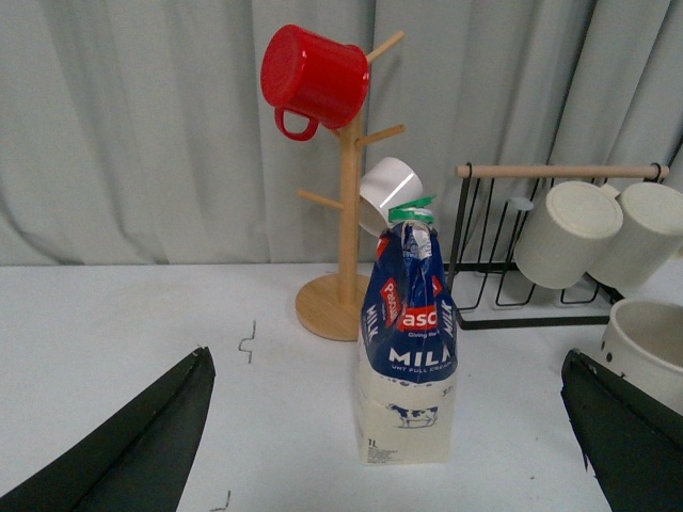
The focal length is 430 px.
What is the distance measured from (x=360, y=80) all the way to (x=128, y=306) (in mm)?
388

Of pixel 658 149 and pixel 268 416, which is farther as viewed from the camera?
pixel 658 149

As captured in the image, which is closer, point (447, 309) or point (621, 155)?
point (447, 309)

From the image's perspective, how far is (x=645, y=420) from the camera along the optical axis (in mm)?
75

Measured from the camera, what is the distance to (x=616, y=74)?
1.536 feet

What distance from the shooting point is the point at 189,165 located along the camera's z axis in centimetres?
50.1

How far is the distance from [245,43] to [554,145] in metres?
0.39

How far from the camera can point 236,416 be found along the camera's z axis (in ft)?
1.26

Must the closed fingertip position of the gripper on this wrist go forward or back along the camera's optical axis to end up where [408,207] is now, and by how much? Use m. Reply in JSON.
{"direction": "forward", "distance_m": 0.173}

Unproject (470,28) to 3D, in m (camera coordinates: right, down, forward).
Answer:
(0.135, -0.247, 0.444)

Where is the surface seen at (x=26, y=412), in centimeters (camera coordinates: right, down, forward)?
(-28.9, 13.7, 38.6)

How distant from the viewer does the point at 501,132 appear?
518mm

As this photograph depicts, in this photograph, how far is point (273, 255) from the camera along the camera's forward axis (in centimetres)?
59.9

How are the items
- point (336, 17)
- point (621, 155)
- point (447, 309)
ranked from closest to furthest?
point (447, 309) < point (336, 17) < point (621, 155)

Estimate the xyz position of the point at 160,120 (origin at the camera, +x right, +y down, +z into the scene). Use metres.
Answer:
(-0.199, -0.157, 0.466)

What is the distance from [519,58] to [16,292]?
67.5 cm

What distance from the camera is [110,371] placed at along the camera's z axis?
0.43m

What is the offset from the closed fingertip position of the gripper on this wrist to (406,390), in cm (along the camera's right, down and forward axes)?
(3.5, 6.5, 18.4)

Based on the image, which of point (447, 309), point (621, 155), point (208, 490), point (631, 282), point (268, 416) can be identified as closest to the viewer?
point (447, 309)

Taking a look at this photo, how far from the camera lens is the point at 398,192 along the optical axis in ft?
1.50

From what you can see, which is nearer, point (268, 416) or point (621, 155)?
point (268, 416)

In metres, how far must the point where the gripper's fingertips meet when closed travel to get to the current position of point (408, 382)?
0.19

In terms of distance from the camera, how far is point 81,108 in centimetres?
46.1

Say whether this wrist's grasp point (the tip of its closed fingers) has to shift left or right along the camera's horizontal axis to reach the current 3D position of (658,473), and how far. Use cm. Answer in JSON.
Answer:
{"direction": "right", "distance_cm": 4.6}

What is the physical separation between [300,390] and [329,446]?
0.07 meters

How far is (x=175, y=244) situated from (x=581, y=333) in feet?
1.71

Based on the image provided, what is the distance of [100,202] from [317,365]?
13.44 inches
